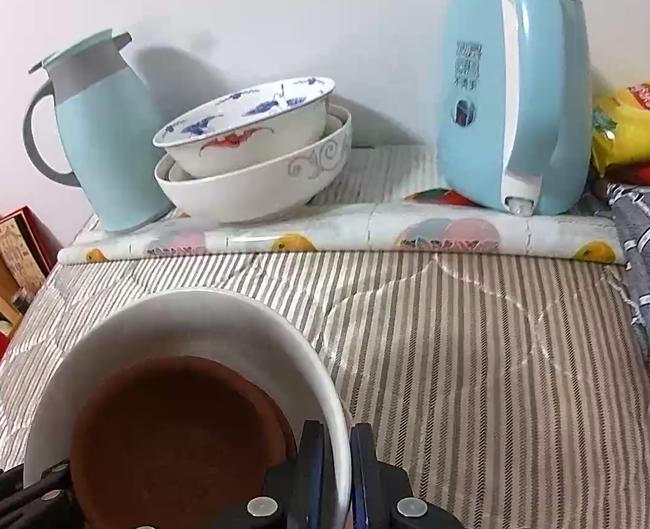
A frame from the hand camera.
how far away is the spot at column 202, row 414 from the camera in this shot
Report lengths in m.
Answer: 0.116 m from the camera.
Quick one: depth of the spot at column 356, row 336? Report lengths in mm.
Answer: Roughly 254 mm from the viewpoint.
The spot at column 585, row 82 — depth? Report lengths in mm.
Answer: The spot at column 585, row 82 sits about 228 mm away.
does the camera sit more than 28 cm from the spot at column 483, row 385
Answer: nope
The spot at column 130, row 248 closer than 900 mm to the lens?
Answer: yep
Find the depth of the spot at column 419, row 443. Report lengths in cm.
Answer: Around 19.2 cm.
